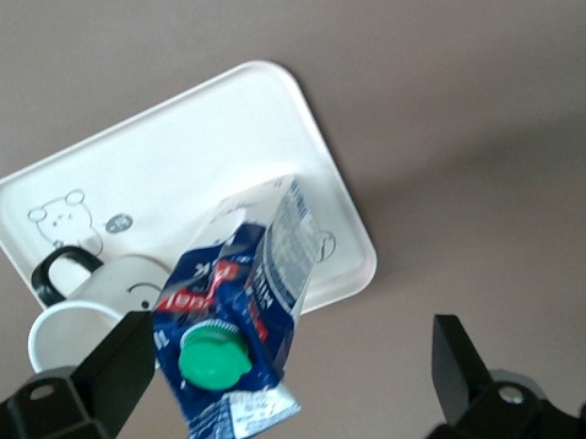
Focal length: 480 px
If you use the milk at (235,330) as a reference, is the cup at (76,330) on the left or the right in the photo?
Left

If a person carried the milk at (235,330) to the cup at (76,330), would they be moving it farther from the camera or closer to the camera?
Farther

